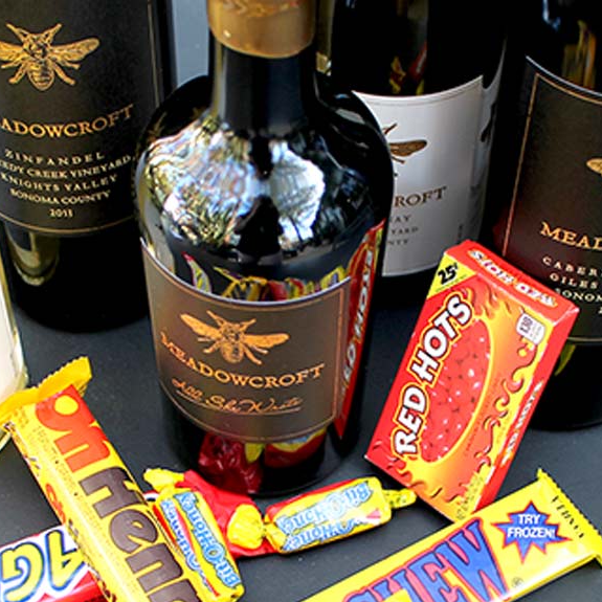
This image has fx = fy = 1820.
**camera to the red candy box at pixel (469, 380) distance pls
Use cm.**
It's 56.7 centimetres away.

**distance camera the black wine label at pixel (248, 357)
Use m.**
Looks like 0.539 metres.

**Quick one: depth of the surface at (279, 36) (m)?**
Looks like 0.483 metres.

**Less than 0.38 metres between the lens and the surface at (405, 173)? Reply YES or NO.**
NO.

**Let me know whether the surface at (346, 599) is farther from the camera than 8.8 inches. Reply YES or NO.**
YES.

